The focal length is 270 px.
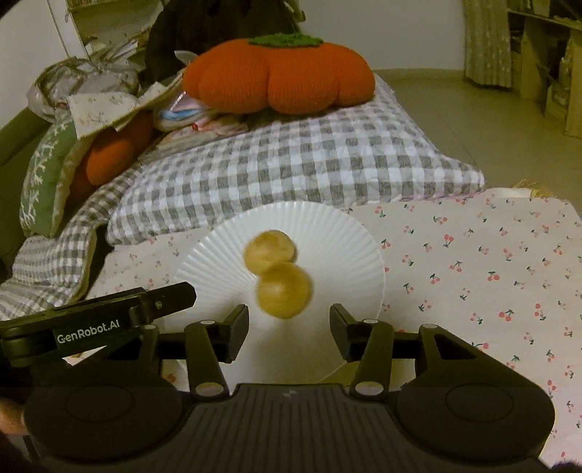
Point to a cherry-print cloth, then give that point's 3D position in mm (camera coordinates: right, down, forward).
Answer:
(473, 255), at (199, 8, 243)

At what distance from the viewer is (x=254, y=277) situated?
0.947 feet

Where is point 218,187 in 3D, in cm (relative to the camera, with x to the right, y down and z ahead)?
(-9.7, -8.3, 36.1)

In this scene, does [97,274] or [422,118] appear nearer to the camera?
[97,274]

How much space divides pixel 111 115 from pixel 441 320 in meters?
0.663

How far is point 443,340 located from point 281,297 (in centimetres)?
16.5

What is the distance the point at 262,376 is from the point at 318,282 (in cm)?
10.5

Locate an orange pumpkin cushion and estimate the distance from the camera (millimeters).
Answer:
(280, 82), 350 millimeters

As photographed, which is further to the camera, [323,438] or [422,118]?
[422,118]

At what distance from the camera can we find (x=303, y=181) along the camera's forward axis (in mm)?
334

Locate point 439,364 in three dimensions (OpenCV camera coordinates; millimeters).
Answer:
(41, 32, 61)

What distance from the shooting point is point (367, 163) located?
1.030 ft

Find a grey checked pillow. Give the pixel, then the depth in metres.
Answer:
(309, 164), 0.333 metres

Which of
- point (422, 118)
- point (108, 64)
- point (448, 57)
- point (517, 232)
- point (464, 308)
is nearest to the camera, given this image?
point (464, 308)

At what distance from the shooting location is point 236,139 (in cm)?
41.8

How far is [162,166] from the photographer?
430mm

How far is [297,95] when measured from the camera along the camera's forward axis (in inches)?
14.18

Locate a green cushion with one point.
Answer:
(42, 175)

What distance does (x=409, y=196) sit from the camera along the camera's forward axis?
1.034 ft

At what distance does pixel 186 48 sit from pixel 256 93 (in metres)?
0.806

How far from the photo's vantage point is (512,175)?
0.795 meters
